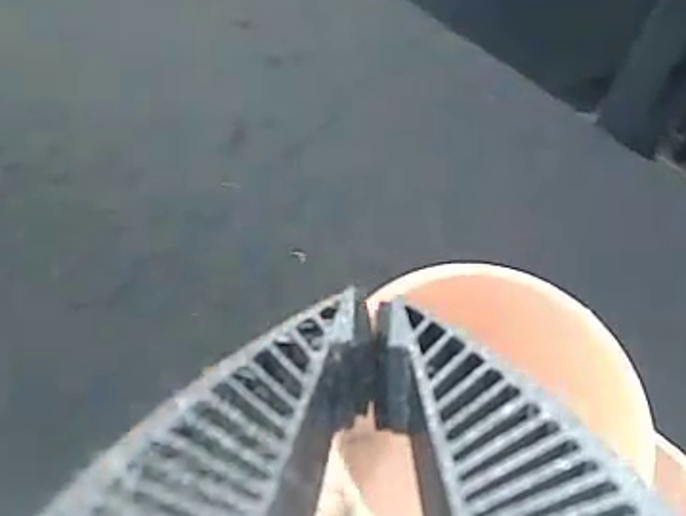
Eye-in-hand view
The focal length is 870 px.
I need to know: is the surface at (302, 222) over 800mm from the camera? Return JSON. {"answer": false}
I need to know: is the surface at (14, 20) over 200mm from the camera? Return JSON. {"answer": true}
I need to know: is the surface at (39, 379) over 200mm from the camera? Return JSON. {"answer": true}
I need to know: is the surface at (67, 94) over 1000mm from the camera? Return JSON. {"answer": false}
